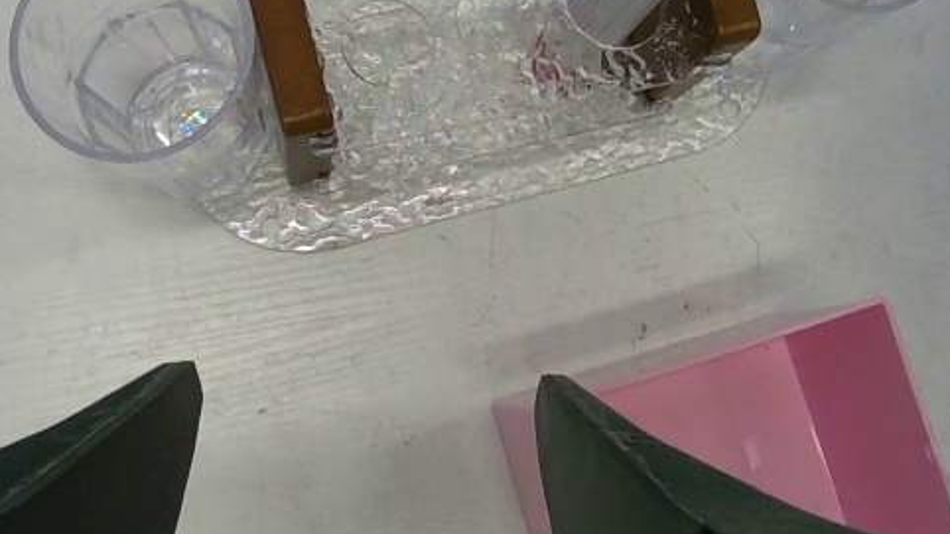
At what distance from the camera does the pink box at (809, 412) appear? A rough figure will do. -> 359 mm
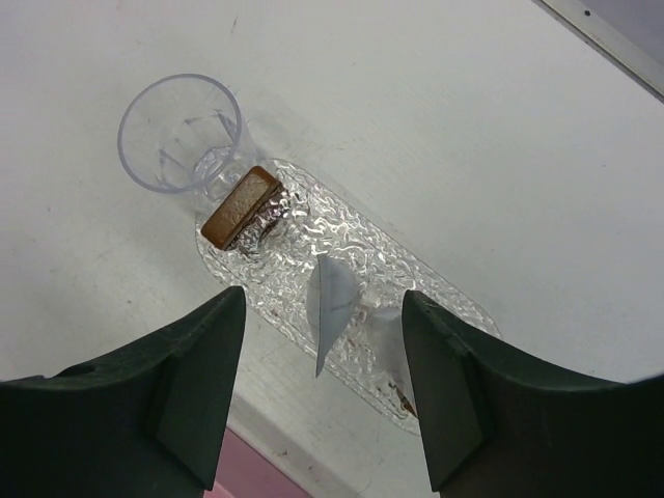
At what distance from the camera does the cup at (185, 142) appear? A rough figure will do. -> 321 mm
